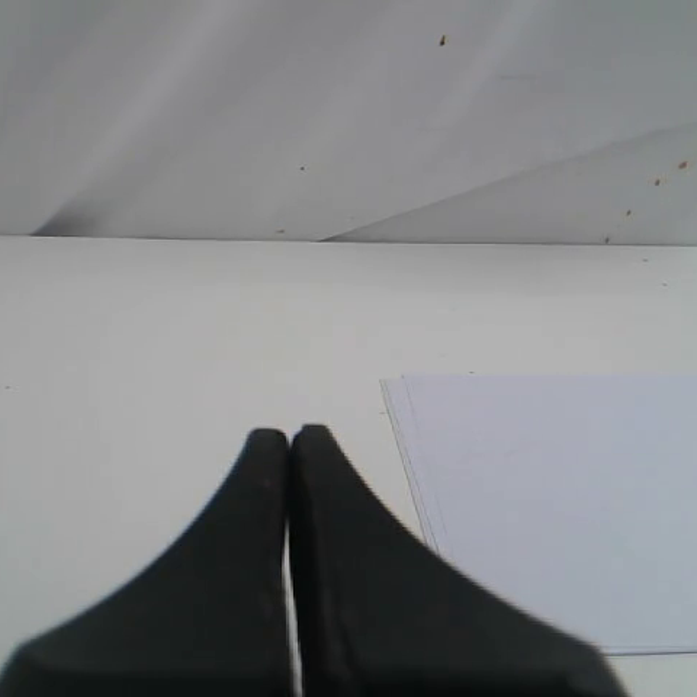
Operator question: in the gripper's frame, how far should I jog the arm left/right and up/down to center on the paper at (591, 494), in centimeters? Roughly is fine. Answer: right by 17 cm, down by 17 cm
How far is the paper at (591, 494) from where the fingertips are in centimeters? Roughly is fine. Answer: 34 cm
